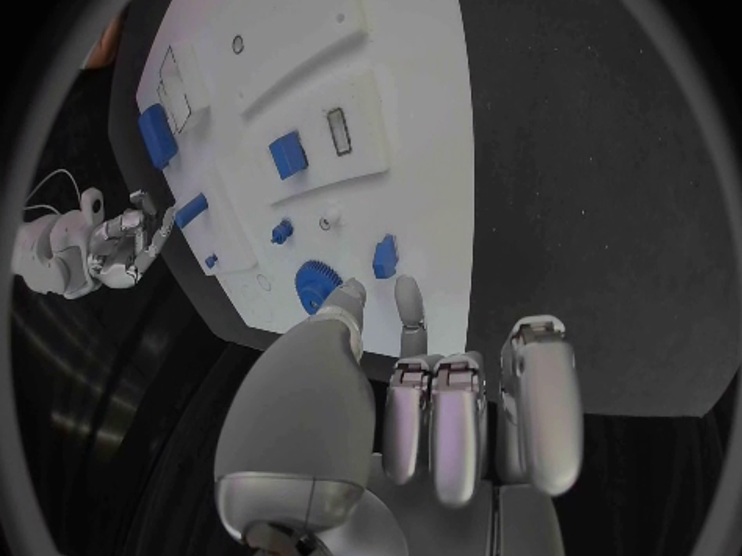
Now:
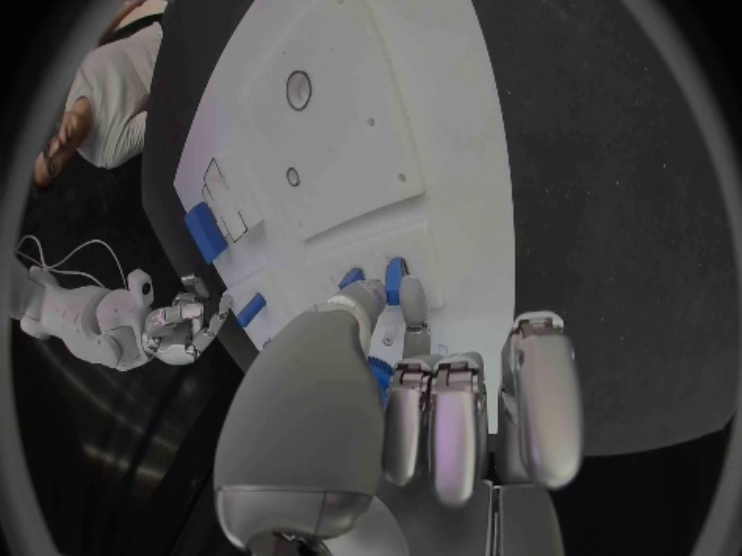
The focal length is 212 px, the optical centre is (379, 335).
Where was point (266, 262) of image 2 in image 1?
[211, 156]
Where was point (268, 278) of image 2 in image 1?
[211, 175]
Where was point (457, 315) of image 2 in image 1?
[406, 185]
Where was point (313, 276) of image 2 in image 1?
[251, 155]
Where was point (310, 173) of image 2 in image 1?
[254, 36]
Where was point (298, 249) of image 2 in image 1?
[239, 131]
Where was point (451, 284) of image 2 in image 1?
[397, 141]
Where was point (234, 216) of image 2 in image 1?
[181, 104]
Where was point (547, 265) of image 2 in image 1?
[513, 124]
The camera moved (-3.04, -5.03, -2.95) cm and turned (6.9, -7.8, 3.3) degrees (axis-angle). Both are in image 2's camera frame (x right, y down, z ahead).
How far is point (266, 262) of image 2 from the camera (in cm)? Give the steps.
Same point in image 1: (211, 156)
Lens distortion: too large to triangulate
Depth by eye ≈ 21.2 cm
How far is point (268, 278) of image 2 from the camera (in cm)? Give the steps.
Same point in image 1: (211, 175)
Lens distortion: too large to triangulate
Depth by eye ≈ 21.5 cm
